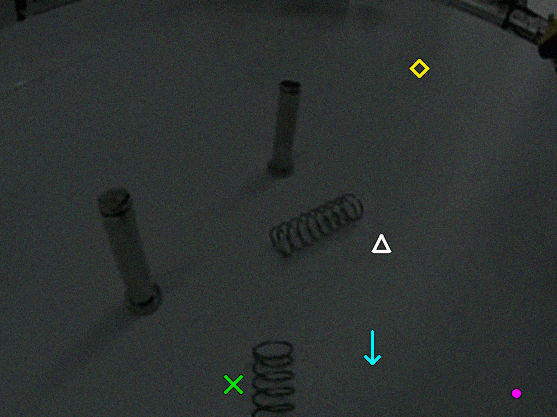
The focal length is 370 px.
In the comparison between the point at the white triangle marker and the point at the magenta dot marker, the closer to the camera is the point at the magenta dot marker.
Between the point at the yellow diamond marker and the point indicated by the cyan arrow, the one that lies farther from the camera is the point at the yellow diamond marker.
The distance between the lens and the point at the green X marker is 126 mm.
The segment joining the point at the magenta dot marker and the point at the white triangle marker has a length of 104 mm.
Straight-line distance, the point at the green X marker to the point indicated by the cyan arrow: 57 mm.
